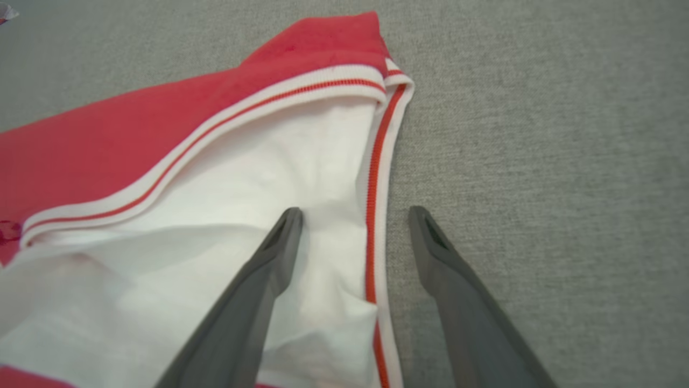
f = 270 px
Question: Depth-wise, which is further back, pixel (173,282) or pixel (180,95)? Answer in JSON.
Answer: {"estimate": "pixel (180,95)"}

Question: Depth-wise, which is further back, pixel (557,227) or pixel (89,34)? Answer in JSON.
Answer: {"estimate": "pixel (89,34)"}

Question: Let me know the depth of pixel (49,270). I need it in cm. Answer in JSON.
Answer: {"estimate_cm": 11.7}

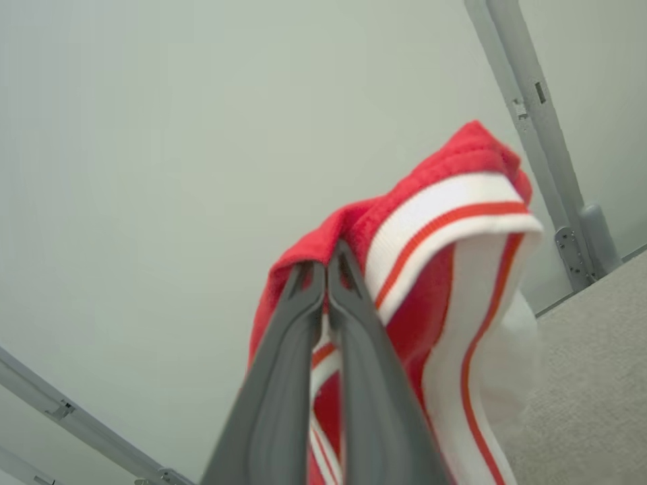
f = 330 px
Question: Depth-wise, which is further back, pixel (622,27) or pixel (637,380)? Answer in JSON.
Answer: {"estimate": "pixel (622,27)"}

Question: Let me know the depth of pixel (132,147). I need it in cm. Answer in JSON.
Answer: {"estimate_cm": 47.4}

